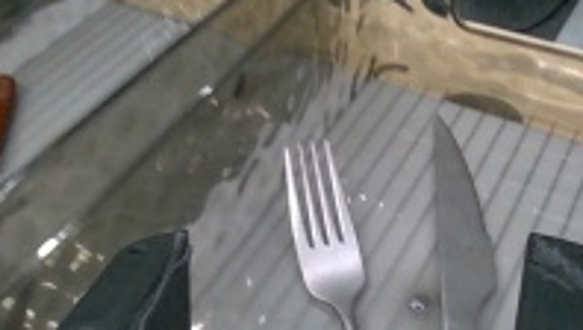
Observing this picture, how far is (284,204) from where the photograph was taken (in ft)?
0.88

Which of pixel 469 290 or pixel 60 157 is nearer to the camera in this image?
pixel 60 157

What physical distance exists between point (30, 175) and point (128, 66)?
0.570ft

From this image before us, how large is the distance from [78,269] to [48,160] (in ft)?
0.12

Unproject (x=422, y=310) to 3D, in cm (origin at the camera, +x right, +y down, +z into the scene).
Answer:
(4.7, 5.2, 22.5)

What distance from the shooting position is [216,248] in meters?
0.24

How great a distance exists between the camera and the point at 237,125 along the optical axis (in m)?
0.23

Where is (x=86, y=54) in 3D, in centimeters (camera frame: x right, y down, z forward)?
(-11.2, -6.0, 35.9)

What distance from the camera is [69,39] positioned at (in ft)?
1.22

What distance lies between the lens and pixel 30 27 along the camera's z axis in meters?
0.36

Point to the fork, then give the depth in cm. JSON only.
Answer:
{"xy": [337, 304], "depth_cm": 22.7}

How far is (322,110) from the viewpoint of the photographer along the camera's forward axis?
11.45 inches

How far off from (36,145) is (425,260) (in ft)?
0.63

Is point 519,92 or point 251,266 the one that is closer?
point 251,266

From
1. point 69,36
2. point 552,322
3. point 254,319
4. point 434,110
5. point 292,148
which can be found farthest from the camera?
point 69,36

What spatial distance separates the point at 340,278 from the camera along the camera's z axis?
0.23 m

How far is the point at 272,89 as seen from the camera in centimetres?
24.4

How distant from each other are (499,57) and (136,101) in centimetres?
16.7
